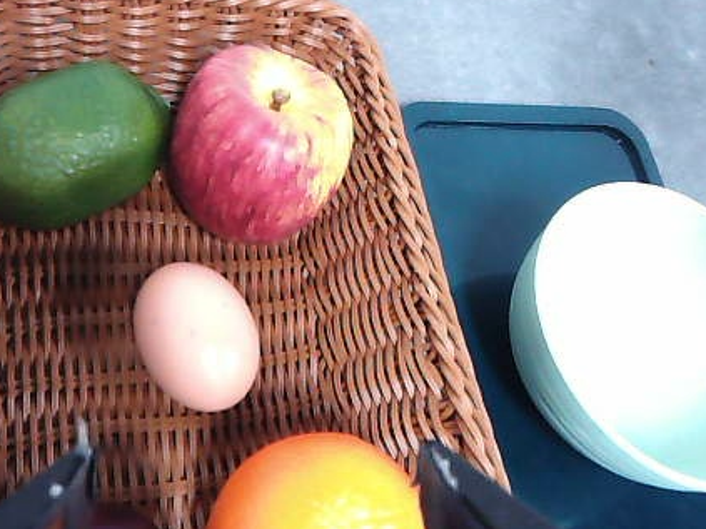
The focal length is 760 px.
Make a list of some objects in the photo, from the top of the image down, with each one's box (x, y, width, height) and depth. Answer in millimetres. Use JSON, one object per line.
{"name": "red apple", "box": [170, 45, 184, 197], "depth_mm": 273}
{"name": "pink egg", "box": [134, 262, 126, 150], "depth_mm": 265}

